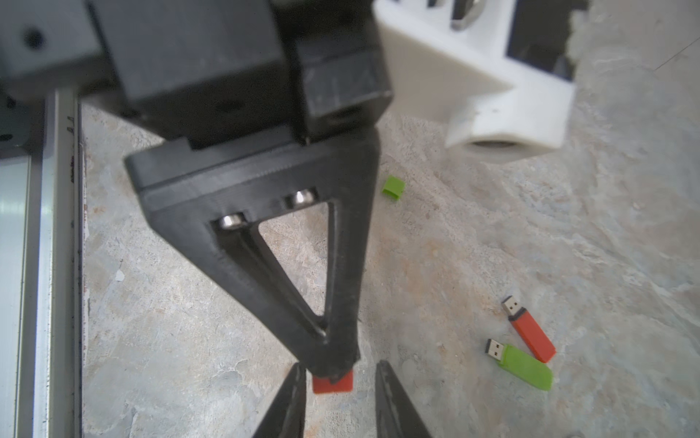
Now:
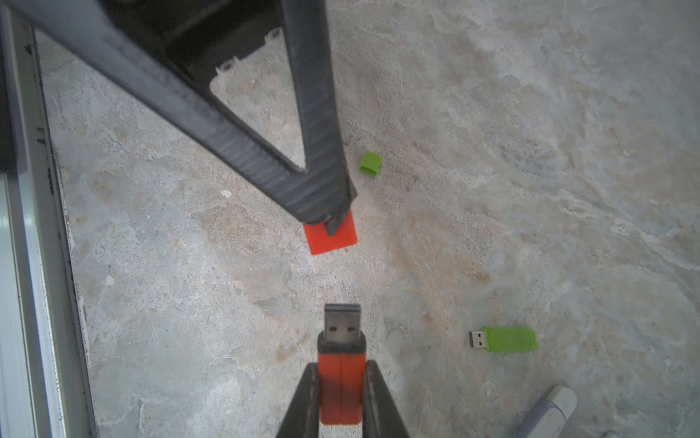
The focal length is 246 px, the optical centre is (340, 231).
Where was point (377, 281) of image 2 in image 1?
[392, 306]
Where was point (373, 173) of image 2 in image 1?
[395, 197]
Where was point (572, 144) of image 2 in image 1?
[586, 192]
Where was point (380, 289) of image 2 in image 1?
[395, 314]
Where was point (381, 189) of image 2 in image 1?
[402, 214]
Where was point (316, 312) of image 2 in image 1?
hidden
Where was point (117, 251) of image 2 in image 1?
[132, 246]
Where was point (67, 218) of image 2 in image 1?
[85, 207]
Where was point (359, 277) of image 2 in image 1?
[375, 299]
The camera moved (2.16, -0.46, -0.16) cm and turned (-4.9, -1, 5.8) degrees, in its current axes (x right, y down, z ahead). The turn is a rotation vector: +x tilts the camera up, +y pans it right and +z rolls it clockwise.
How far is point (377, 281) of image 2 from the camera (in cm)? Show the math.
In image 1: (392, 306)
Lens distortion: small
With the camera's turn undone = (392, 306) rotated by (4.9, 1, -5.8) degrees = (402, 278)
Shift in x = 402 − 377 = 25 px
Pixels from centre = 402 − 340 = 62 px
Depth = (focal length × move right − pixels from centre × move ahead) / shift = (246 × 2.16 − 62 × (-0.16)) / 25 = (531.36 − (-9.92)) / 25 = 541.28 / 25 = 21.7 cm
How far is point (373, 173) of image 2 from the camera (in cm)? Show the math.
In image 1: (395, 197)
Lens distortion: small
With the camera's turn undone = (395, 197) rotated by (4.9, 1, -5.8) degrees = (396, 169)
Shift in x = 396 − 373 = 23 px
Pixels from centre = 396 − 340 = 56 px
Depth = (focal length × move right − pixels from centre × move ahead) / shift = (246 × 2.16 − 56 × (-0.16)) / 23 = (531.36 − (-8.96)) / 23 = 540.32 / 23 = 23.5 cm
